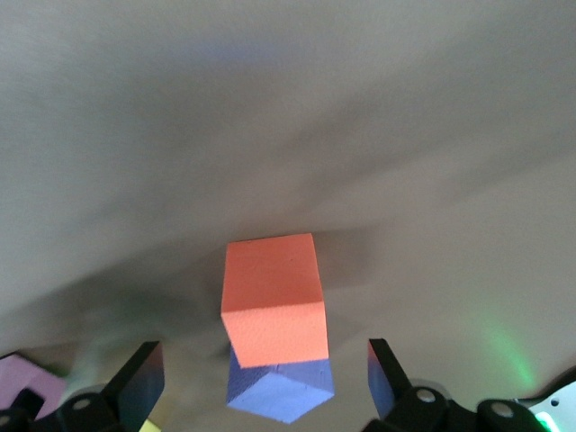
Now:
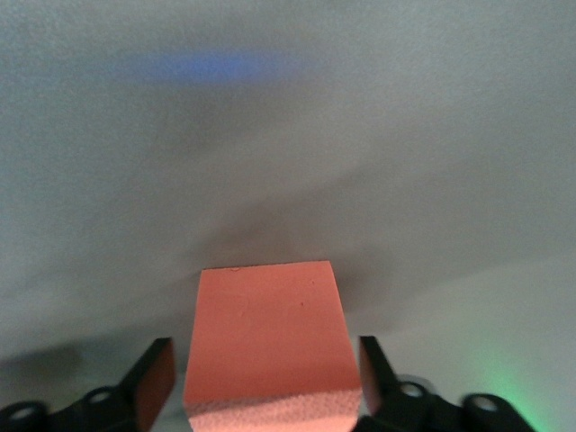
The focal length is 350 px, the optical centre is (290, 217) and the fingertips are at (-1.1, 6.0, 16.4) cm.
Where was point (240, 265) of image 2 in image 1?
[253, 238]
